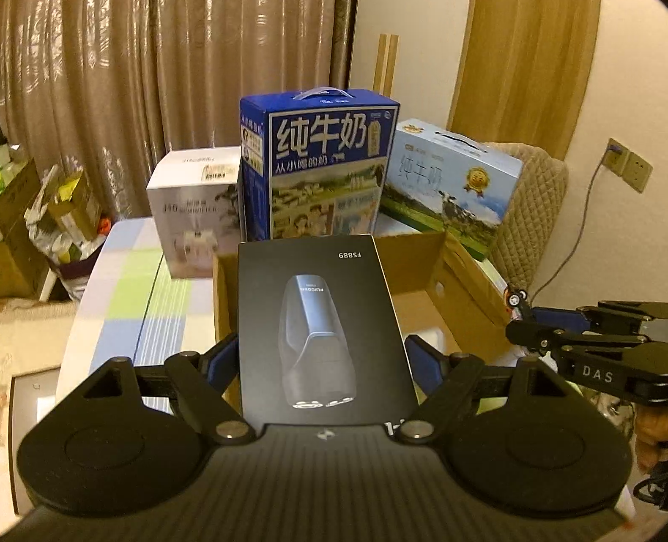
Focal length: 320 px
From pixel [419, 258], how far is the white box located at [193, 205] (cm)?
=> 34.1
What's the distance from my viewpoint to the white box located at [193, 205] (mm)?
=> 406
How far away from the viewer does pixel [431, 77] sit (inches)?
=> 26.1
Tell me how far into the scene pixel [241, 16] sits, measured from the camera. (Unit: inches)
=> 37.9
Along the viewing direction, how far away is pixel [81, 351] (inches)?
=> 14.1
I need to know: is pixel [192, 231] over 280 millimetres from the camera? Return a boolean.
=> true
